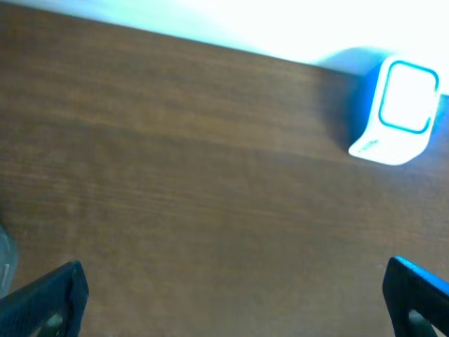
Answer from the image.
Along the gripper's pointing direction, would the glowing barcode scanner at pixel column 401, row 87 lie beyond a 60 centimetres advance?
no

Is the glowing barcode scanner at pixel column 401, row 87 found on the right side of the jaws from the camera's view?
yes

